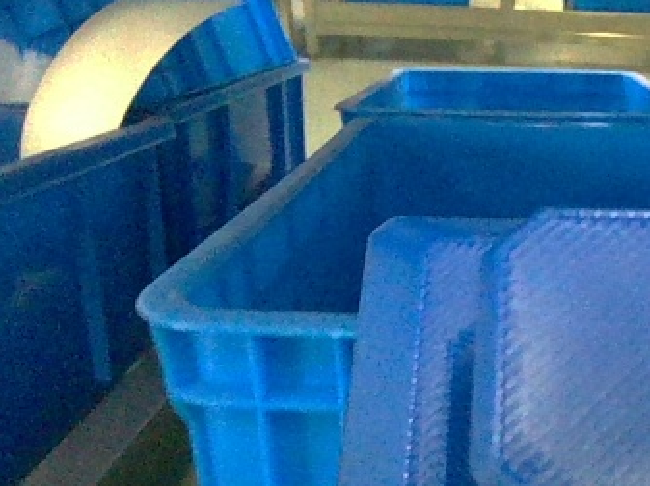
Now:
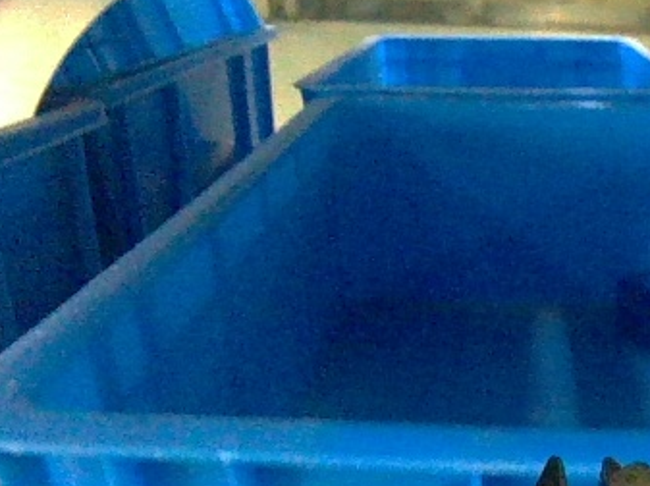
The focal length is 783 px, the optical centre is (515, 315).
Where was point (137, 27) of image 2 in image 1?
[197, 57]
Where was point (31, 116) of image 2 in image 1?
[118, 128]
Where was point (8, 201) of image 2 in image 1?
[98, 198]
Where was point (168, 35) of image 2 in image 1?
[220, 64]
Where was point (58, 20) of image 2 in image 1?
[141, 47]
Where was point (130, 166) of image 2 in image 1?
[189, 177]
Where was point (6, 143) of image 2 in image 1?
[100, 149]
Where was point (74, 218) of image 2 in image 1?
[145, 218]
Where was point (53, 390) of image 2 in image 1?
[196, 302]
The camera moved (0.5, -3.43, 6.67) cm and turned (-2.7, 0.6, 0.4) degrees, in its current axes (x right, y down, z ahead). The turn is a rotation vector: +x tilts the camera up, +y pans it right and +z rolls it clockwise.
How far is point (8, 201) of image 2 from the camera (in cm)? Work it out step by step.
In image 1: (98, 198)
Lens distortion: small
Corrected for the turn = (98, 198) rotated by (2.7, -0.6, -0.4) degrees = (83, 162)
Shift in x = 83 - 8 = 75 px
Pixels from centre = 83 - 515 = -432 px
Depth = (focal length * move right - pixels from centre * move ahead) / shift = (783 * 0.5 - (-432) * 6.67) / 75 = (391.5 - (-2881.44)) / 75 = 3272.94 / 75 = 43.6 cm
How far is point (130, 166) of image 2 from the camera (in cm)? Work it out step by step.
In image 1: (189, 177)
Lens distortion: small
Corrected for the turn = (189, 177) rotated by (2.7, -0.6, -0.4) degrees = (175, 140)
Shift in x = 175 - 130 = 45 px
Pixels from centre = 175 - 515 = -340 px
Depth = (focal length * move right - pixels from centre * move ahead) / shift = (783 * 0.5 - (-340) * 6.67) / 45 = (391.5 - (-2267.8)) / 45 = 2659.3 / 45 = 59.1 cm
